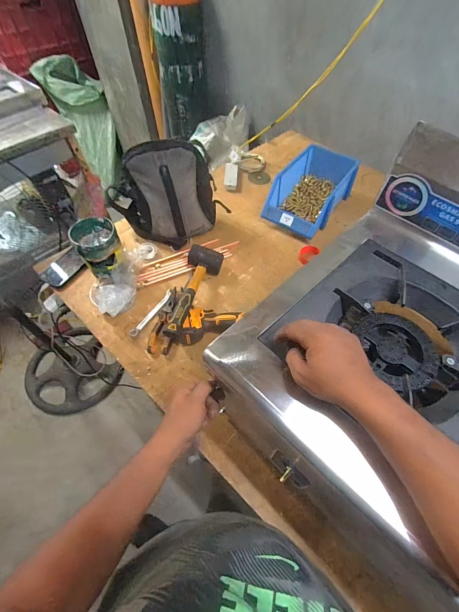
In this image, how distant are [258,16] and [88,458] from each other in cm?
198.7

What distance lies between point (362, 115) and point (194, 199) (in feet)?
2.476

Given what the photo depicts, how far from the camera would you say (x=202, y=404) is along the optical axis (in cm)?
41.8

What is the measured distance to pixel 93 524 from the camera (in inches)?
12.95

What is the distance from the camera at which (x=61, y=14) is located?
1.918 m

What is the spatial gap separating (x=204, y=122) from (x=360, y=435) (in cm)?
169.0

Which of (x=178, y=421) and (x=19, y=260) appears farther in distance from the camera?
(x=19, y=260)

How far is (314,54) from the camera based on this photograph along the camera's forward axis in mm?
1056

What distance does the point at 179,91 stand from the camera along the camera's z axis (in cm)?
147.7

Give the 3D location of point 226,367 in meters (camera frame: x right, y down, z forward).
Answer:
(-0.003, 0.085, 0.383)

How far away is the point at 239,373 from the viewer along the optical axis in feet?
1.228

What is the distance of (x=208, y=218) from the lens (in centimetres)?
94.8

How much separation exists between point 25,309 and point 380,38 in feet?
6.609

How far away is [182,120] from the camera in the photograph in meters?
1.573

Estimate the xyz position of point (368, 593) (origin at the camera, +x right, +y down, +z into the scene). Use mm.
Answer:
(239, 494, 442)

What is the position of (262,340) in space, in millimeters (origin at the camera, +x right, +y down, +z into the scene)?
(48, 50, 405)

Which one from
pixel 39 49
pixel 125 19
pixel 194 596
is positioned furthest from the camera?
pixel 39 49

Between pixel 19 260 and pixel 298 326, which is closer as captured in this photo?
pixel 298 326

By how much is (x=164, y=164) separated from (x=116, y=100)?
1.631 metres

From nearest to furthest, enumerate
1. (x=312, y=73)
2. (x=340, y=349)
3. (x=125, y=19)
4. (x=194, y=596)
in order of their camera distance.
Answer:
(x=194, y=596) < (x=340, y=349) < (x=312, y=73) < (x=125, y=19)

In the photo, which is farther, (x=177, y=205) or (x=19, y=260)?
(x=19, y=260)

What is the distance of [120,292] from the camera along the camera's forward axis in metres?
0.755

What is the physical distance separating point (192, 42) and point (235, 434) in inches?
63.88
